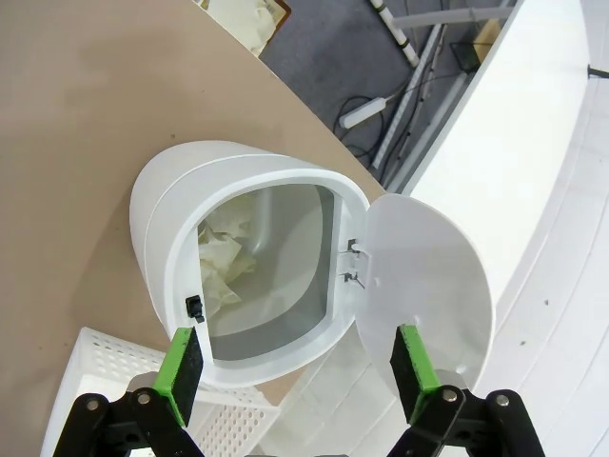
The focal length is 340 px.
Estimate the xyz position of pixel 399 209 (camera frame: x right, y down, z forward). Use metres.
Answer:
(0.046, -0.013, 0.163)

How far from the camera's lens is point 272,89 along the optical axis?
11.29 inches

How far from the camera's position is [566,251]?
110.9cm

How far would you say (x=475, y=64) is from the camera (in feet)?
5.634

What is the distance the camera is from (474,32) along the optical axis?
169.1 cm

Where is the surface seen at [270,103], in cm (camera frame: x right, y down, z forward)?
(-3.0, -11.8, 29.1)

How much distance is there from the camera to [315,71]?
4.153 ft

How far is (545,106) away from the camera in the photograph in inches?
25.83

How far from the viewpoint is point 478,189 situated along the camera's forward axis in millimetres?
565

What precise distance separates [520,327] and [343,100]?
1.178 metres

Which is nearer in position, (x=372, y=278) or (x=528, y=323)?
(x=372, y=278)

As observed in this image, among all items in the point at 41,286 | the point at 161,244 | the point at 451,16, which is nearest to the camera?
the point at 161,244

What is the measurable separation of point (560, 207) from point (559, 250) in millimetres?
204

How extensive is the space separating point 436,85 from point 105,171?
72.80 inches

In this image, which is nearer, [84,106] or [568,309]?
[84,106]

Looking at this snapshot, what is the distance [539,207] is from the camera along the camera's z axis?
0.837 meters

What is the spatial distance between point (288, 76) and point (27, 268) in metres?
1.191

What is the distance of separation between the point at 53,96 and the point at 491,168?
2.144 ft

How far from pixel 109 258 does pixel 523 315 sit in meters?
1.372

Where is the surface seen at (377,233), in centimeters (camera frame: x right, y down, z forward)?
(4.0, -0.2, 18.8)

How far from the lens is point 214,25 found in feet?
0.771

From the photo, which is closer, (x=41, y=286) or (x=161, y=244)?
(x=161, y=244)

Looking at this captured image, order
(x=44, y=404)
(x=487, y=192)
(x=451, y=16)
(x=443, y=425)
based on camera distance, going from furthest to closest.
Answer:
1. (x=451, y=16)
2. (x=487, y=192)
3. (x=44, y=404)
4. (x=443, y=425)
